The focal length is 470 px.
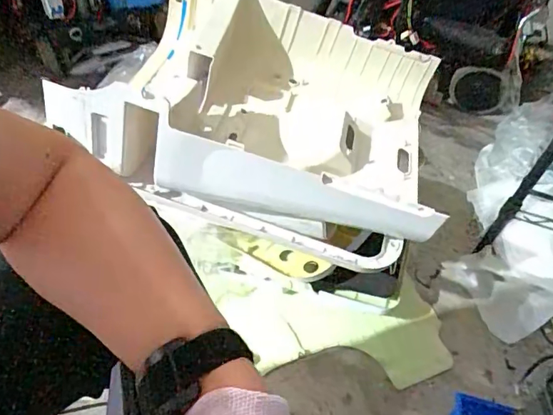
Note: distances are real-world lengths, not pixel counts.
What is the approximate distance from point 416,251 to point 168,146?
60.8 centimetres

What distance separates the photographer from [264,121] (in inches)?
34.94

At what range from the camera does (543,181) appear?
854 mm

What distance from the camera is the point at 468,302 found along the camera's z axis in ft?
3.004

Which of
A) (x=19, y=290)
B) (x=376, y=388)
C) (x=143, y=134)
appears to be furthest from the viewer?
(x=376, y=388)

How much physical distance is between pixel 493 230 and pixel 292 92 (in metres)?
0.467

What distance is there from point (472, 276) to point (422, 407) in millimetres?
283

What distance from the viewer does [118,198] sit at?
307mm

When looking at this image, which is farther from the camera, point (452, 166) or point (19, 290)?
point (452, 166)

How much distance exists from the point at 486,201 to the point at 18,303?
805 mm

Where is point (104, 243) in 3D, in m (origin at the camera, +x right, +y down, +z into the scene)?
(-0.108, 0.023, 0.297)

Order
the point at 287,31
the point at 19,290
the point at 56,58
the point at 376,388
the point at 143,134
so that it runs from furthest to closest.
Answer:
the point at 56,58 → the point at 287,31 → the point at 376,388 → the point at 143,134 → the point at 19,290

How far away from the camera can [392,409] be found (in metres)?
0.793

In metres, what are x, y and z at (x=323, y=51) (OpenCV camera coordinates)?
(0.096, -0.317, 0.955)

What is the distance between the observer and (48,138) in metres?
0.317

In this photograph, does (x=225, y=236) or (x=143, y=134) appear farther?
(x=225, y=236)

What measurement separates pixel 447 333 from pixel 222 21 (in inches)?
28.75

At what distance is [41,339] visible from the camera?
41.5cm

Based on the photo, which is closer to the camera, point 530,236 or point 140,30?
point 530,236

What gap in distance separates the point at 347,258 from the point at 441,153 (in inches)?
23.09

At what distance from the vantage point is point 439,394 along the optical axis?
31.96 inches

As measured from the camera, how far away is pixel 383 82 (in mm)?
967

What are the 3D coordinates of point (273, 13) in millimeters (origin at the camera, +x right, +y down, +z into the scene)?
(-5, -362, 872)
